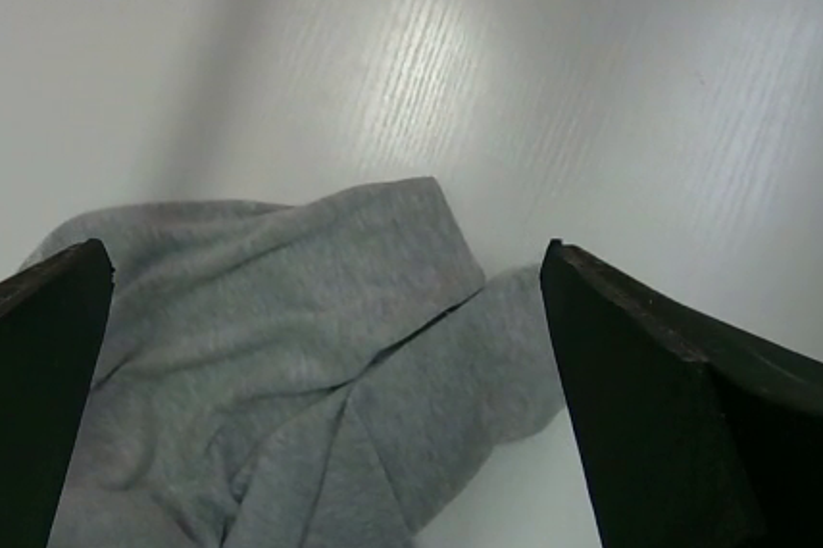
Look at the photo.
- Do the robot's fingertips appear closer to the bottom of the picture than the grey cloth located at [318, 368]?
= no
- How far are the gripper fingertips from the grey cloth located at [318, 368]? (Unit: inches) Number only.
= 9.2
